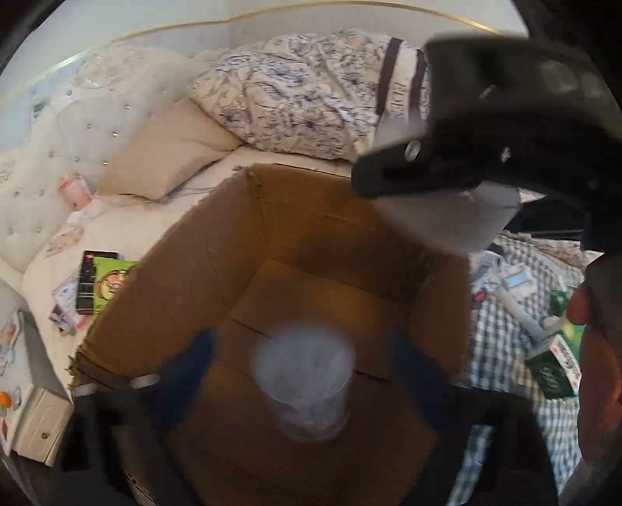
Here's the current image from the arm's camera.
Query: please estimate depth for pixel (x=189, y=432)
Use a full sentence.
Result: The range from the camera to pixel (x=189, y=432) is 0.19 metres.
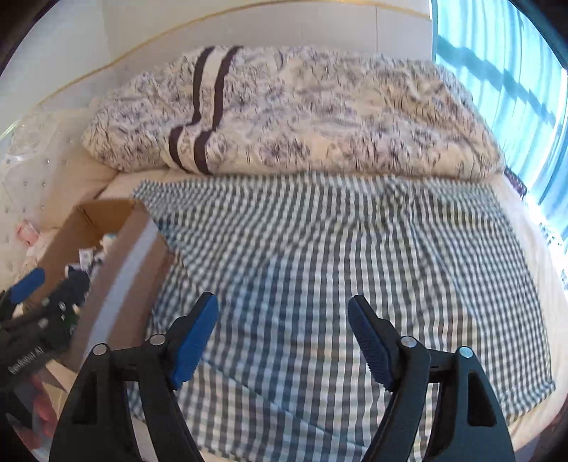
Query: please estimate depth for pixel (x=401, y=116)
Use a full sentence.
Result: The range from the camera to pixel (x=401, y=116) is 0.46 metres.
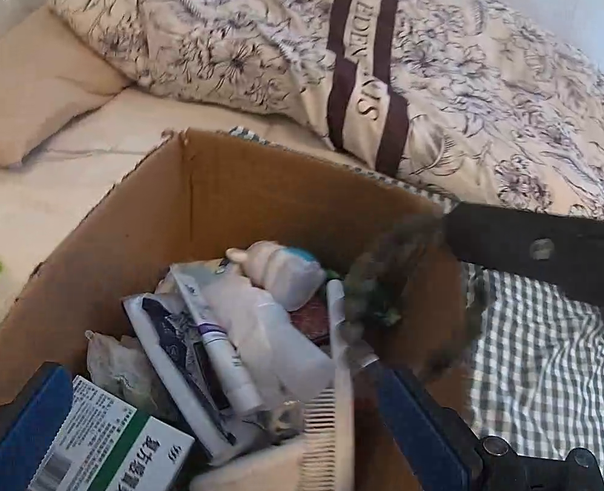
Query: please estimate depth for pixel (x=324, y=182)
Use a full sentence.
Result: The range from the camera to pixel (x=324, y=182) is 0.27 metres.
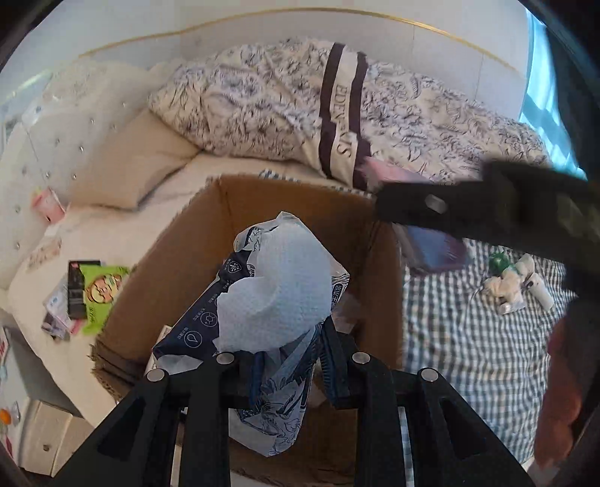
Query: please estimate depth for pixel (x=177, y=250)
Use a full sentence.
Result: The range from the camera to pixel (x=177, y=250) is 0.22 metres.
